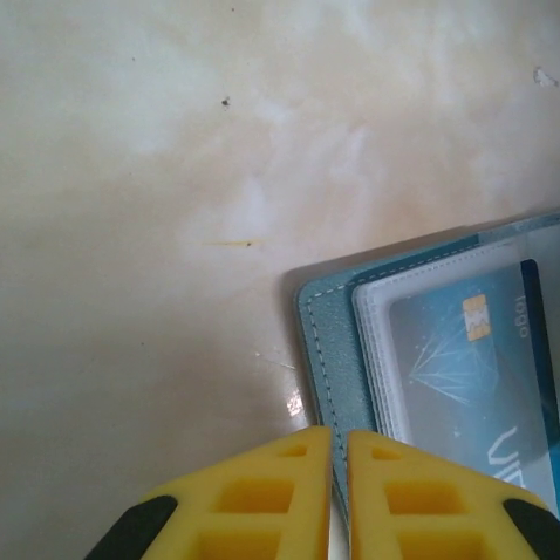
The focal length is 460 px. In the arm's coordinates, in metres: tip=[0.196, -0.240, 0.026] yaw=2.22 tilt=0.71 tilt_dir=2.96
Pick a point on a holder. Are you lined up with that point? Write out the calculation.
Holder: at (321, 349)
Going straight down, the gripper lands at: (307, 432)
Offset right in the picture ~ 0.000 m
Offset up in the picture ~ 0.020 m
Picture right, in the arm's axes = (cos(yaw), sin(yaw)) = (cos(2.22), sin(2.22)) = (-0.605, 0.797)
Picture up, in the arm's axes = (-sin(yaw), cos(yaw)) = (-0.797, -0.605)
Move = offset right * picture right + offset up * picture up = 0.000 * (-0.605, 0.797) + 0.020 * (-0.797, -0.605) = (-0.016, -0.012) m
Target = tip + move = (0.196, -0.240) + (-0.016, -0.012) = (0.180, -0.252) m
Distance to move = sqrt((-0.016)**2 + (-0.012)**2) = 0.02000 m
Lined up (within 0.02 m)? 0.02000 >= 0.02, so no
